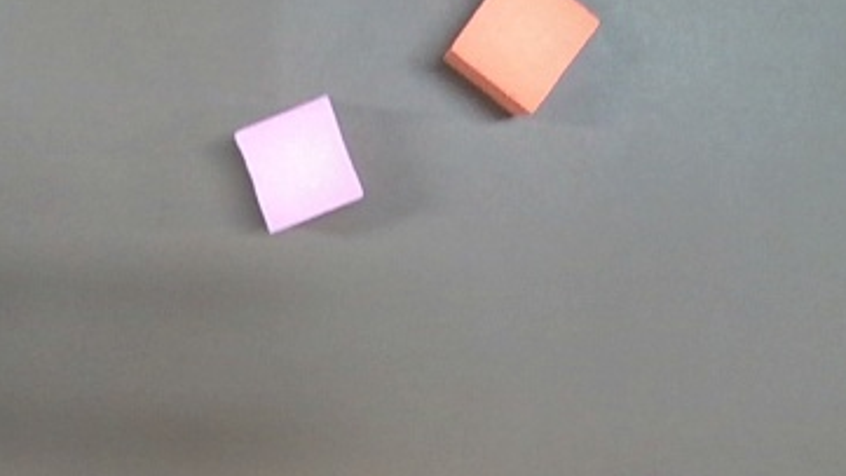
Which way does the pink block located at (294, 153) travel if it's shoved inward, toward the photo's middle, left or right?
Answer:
Right.
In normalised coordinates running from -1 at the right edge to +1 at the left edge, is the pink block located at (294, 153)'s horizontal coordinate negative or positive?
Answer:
Positive.
